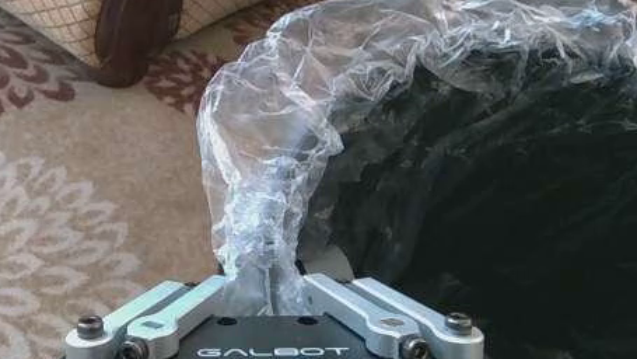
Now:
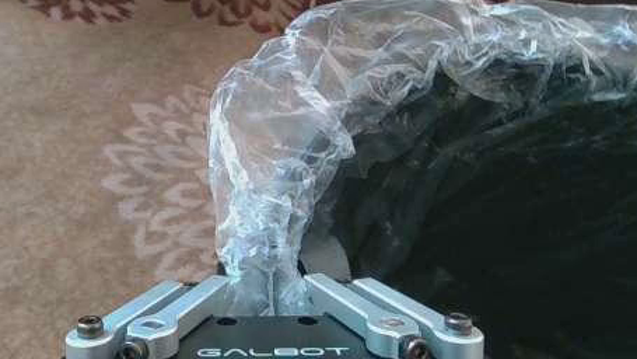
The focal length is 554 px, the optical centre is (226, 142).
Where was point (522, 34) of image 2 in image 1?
moved
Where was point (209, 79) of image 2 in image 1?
hidden
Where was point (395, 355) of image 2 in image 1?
moved
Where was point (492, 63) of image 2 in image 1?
moved
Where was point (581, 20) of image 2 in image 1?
moved
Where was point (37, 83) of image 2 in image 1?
[178, 179]
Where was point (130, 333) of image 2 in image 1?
on the gripper
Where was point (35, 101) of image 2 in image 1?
[178, 196]
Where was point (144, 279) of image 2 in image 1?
out of view
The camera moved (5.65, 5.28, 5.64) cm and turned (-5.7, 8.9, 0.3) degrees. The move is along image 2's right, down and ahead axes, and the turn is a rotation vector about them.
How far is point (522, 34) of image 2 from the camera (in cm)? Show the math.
In image 1: it moved, so can't triangulate
Depth by eye: about 20.6 cm
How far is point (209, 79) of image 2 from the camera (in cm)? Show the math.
In image 1: hidden, so can't triangulate
Depth by eye: about 85.9 cm
